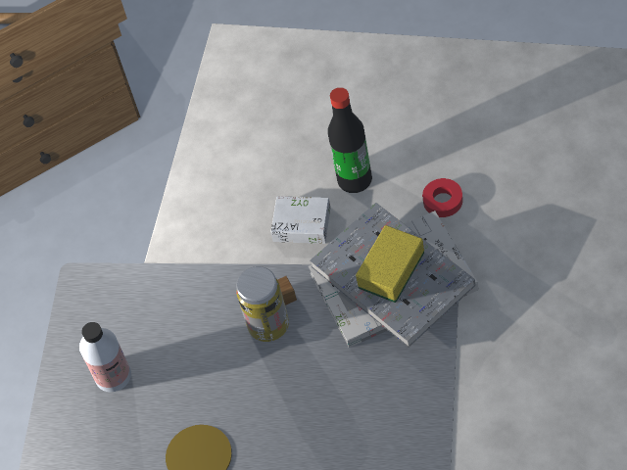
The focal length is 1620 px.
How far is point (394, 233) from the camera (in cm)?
257.9
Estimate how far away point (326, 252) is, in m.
2.624
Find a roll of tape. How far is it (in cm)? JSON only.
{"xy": [443, 188], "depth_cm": 270.2}
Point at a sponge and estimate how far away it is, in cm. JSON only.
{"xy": [390, 263], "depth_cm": 254.8}
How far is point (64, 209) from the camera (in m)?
3.952
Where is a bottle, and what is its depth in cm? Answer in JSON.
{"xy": [104, 357], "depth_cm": 249.7}
